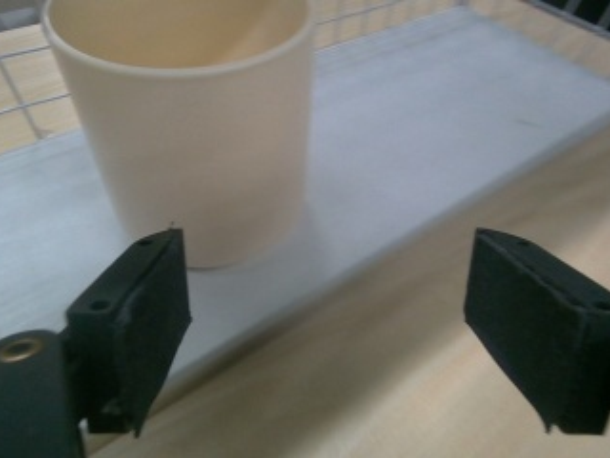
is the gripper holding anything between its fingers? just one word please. no
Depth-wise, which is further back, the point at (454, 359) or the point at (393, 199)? The point at (393, 199).
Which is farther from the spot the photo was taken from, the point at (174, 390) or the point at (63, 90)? The point at (63, 90).
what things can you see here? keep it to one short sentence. a cream cup on a grey shelf or board, some metal wire mesh, a light wood surface and two black gripper fingers.
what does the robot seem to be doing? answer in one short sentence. it looks like the gripper is either about to pick up the cream cup or has just put it down on the grey surface.
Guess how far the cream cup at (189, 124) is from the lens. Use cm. 11.8 centimetres.
